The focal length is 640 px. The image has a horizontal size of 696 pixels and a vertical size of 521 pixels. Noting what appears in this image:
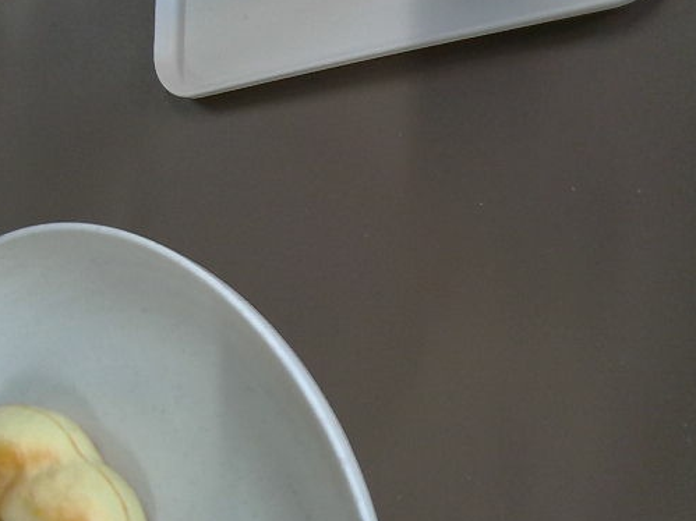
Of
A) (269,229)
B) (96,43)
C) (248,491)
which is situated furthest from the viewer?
(96,43)

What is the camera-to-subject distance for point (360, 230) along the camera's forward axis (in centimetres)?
34.5

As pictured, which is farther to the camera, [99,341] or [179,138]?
[179,138]

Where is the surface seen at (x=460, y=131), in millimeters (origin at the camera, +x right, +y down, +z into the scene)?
(56, -64, 323)

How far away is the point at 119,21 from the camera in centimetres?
45.6

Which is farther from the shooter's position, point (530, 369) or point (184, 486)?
point (530, 369)

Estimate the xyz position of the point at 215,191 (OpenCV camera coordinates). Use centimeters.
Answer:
(-8.2, -4.3, 39.8)

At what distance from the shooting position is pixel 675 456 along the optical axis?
265mm

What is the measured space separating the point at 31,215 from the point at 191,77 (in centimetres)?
18.0

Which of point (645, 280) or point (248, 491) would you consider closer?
point (248, 491)

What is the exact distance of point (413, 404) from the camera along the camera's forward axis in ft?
1.055

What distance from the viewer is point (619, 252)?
28.2cm

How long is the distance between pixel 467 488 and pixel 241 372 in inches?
7.34

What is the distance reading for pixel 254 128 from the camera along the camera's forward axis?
1.269 ft

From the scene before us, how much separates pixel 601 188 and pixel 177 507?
0.219 metres

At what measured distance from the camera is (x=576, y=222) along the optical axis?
292mm

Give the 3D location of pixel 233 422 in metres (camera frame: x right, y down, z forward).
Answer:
(-0.029, 0.041, 0.163)

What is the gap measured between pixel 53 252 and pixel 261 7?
261 millimetres

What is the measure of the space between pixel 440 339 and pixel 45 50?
388mm

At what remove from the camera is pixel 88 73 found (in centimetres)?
46.8

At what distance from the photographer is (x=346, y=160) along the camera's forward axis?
1.160 feet

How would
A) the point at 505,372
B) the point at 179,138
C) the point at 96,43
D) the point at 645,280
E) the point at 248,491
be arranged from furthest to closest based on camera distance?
the point at 96,43 > the point at 179,138 > the point at 505,372 > the point at 645,280 > the point at 248,491

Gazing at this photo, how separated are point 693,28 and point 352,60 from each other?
161 mm
